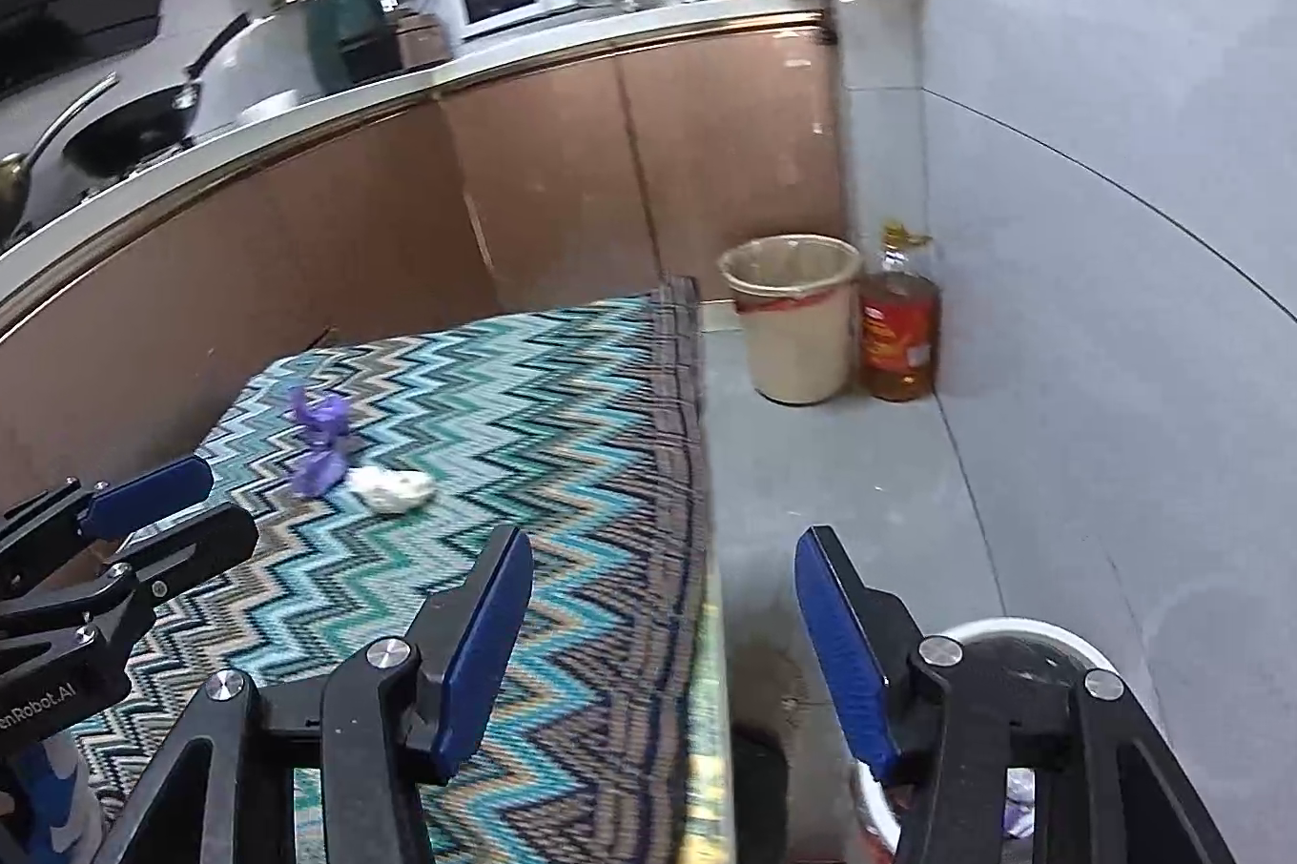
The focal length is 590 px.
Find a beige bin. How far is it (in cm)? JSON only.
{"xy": [791, 325], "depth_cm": 107.1}
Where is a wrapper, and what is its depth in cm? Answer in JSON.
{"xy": [319, 474], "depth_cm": 43.6}
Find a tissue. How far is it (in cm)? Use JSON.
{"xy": [391, 484], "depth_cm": 39.5}
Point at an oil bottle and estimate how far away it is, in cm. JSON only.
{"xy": [898, 330], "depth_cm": 105.8}
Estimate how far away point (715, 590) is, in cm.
31.8
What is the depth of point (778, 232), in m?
1.317
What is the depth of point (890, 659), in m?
0.077
